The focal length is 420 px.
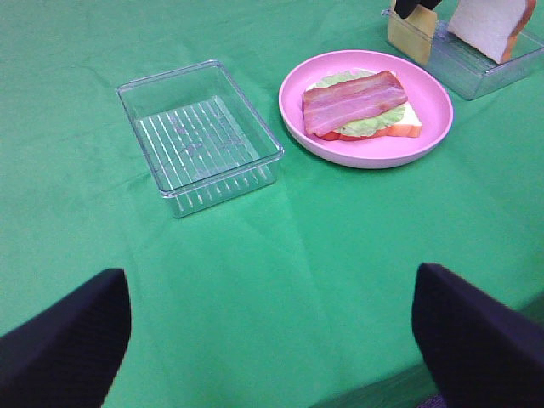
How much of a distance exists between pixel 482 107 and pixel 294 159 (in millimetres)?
269

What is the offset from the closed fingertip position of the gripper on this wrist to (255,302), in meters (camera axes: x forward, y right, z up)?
(0.259, -0.013, -0.074)

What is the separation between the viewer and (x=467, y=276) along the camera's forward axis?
399mm

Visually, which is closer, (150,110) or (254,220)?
(254,220)

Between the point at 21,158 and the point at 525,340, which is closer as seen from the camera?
the point at 525,340

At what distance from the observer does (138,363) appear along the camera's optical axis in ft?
1.134

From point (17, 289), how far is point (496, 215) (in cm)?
47.7

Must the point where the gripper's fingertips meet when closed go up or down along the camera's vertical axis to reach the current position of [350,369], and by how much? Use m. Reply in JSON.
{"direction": "down", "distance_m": 0.118}

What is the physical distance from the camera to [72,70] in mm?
606

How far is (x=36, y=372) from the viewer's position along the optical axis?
2.94 inches

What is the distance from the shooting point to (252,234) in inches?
16.80

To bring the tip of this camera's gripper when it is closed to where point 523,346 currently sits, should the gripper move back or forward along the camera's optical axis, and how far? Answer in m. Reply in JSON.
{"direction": "back", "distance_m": 0.044}

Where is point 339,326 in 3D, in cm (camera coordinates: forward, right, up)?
(36.6, 6.0, -12.3)

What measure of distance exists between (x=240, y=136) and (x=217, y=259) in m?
0.173

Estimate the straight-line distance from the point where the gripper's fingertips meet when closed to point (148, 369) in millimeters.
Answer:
270

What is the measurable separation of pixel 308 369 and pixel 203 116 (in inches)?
13.04

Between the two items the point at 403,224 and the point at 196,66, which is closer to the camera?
the point at 403,224

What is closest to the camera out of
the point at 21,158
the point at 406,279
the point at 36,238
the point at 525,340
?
the point at 525,340

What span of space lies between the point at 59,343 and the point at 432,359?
0.089m

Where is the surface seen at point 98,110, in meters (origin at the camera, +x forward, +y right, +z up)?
(0.548, -0.224, 0.097)

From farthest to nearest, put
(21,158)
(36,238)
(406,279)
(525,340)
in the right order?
(21,158), (36,238), (406,279), (525,340)

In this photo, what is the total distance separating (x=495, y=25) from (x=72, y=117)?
1.935 ft

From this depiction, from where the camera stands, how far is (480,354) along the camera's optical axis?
0.089 meters

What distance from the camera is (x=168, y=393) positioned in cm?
33.1

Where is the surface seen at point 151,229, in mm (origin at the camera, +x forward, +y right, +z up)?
(430, -121, -45)

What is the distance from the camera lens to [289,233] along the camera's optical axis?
428mm

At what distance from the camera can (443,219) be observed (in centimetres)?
44.1
